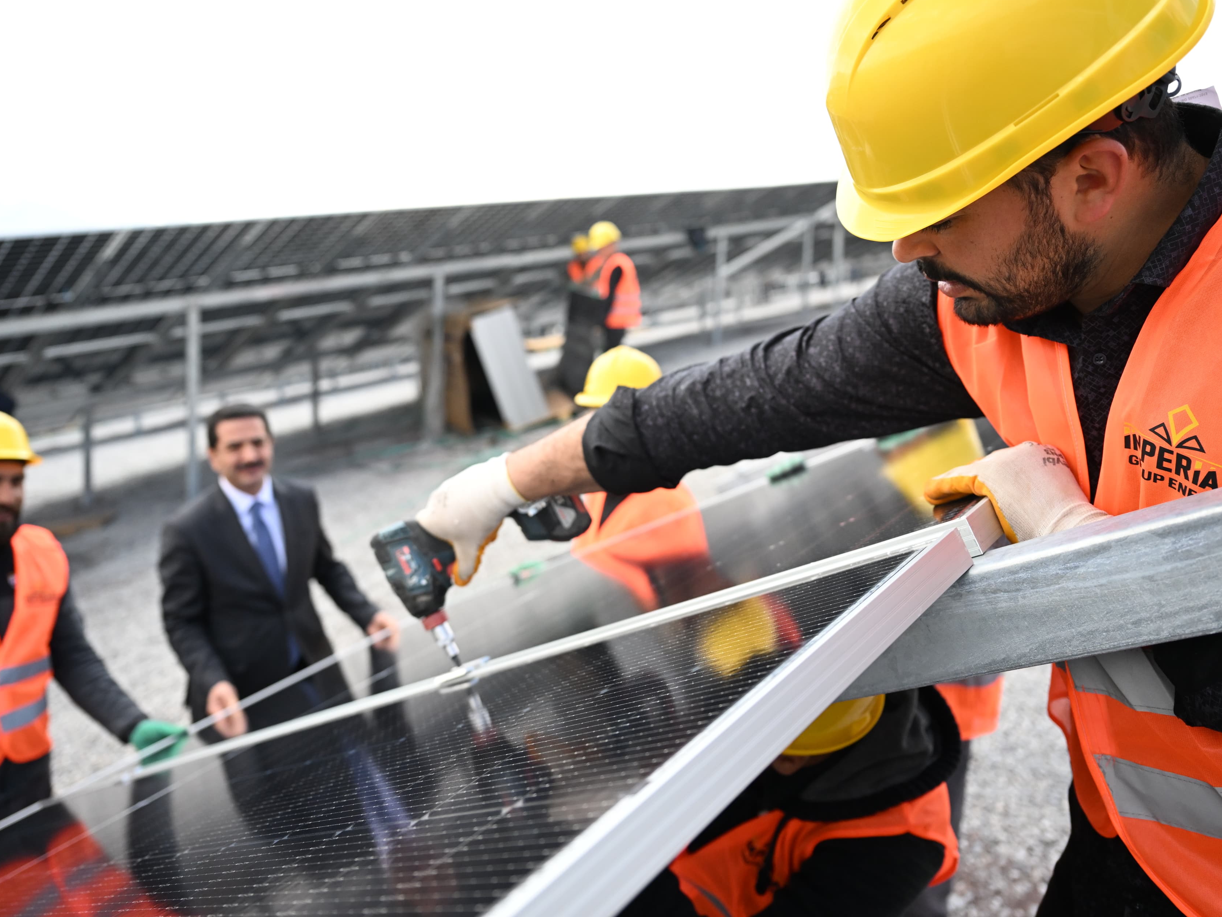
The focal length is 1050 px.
Q: Teleop here, how wide is the white work glove at (1021, 490) so I can set the jaws? No need to be exact.
A: Approx. 0.1 m.
Q: narrower than 1 m, the distant worker at (254, 585)? Reply YES or NO.
A: YES.
